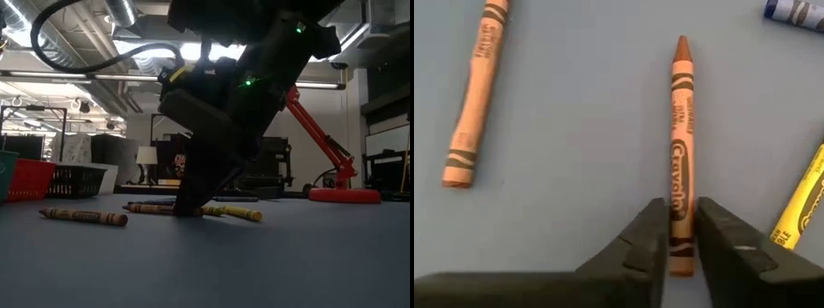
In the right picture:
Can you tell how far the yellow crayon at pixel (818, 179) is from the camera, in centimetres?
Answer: 10.6 centimetres.
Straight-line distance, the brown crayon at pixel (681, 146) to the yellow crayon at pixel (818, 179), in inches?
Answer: 2.0 inches.
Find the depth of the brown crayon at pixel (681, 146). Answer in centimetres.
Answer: 10.7 centimetres.
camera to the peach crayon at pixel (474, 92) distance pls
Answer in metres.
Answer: 0.111 metres.
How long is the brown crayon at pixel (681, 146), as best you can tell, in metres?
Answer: 0.090 metres.
